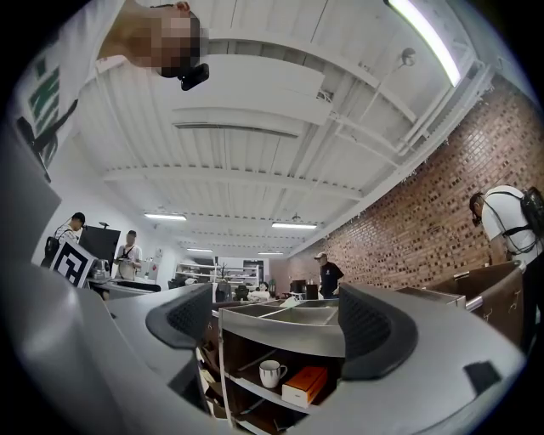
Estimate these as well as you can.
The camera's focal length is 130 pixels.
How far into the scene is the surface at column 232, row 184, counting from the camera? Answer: 8.0 feet
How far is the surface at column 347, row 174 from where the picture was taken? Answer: 7.4 feet
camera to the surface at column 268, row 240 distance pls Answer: 15.8 feet
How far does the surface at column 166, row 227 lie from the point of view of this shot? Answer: 13.4 feet
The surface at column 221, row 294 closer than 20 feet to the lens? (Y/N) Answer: Y
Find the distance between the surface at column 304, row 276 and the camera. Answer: 16.5 feet
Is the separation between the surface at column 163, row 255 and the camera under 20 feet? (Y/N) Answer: Y
